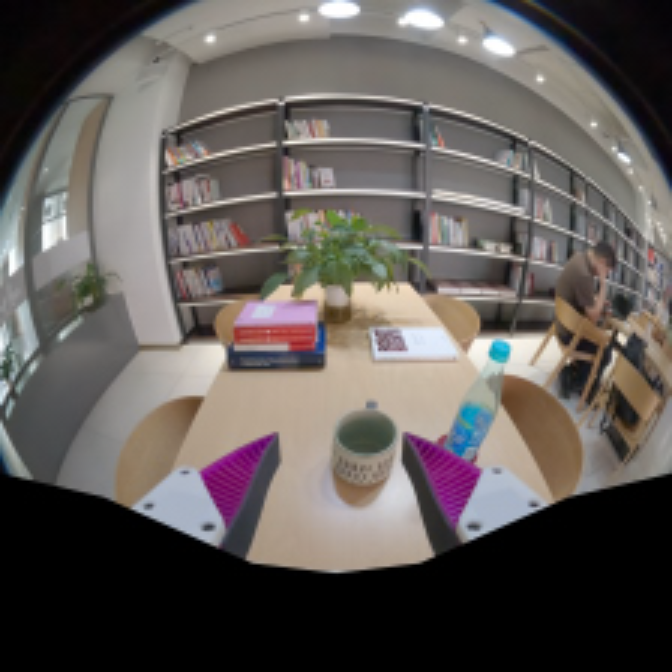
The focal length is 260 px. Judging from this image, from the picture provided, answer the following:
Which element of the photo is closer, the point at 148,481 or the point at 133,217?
the point at 148,481

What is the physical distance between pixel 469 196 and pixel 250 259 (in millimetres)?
1952

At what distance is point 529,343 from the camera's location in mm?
2161

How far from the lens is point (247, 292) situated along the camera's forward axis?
2171 mm

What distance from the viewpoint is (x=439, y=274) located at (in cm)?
229.5

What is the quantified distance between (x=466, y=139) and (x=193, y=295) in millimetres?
2900

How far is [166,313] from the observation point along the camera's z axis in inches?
79.15

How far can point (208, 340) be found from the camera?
2315mm

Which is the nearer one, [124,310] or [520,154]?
[520,154]

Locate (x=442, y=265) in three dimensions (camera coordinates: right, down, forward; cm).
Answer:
(98.3, -65.0, 225.2)

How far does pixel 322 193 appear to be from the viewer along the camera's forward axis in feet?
5.637

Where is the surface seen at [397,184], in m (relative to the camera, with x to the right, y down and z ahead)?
(0.504, -1.257, 1.888)

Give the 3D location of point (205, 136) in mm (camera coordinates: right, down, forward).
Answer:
(-1176, -1775, 1574)

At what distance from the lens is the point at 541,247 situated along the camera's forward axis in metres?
1.944

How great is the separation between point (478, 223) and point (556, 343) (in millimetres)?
1597

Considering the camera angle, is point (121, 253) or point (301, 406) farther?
point (121, 253)

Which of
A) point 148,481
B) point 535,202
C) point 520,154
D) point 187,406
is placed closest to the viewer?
point 148,481

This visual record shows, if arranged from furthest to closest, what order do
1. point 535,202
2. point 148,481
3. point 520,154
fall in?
point 535,202 → point 520,154 → point 148,481

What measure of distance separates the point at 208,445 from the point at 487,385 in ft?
1.602

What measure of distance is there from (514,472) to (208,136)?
2783 millimetres

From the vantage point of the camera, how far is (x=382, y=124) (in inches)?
63.72

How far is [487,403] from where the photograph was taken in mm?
320

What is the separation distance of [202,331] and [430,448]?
2.703 meters
